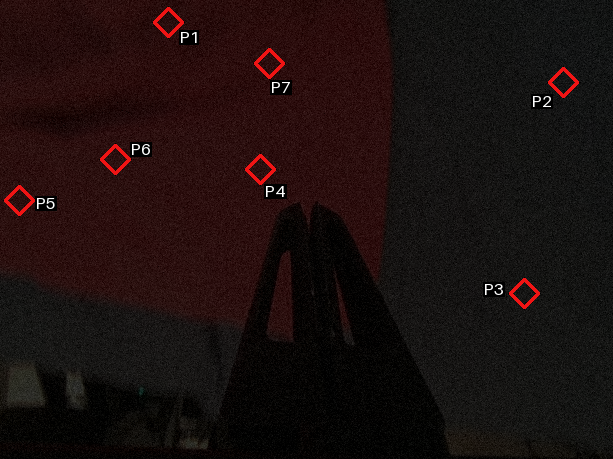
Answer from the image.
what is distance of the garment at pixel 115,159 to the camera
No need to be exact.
Estimated at 16 cm.
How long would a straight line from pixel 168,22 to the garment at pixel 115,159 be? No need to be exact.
About 6 cm.
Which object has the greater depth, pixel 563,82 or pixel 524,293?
Probably pixel 524,293.
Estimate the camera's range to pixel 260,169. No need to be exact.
About 17 cm.
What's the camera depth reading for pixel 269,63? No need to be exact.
Its depth is about 15 cm.
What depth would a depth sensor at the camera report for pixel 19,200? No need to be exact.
17 cm or so.
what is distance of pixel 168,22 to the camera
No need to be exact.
About 15 cm from the camera.
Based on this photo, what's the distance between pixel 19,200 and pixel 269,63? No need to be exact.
~12 cm
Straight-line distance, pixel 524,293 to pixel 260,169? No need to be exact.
It comes to 13 cm.
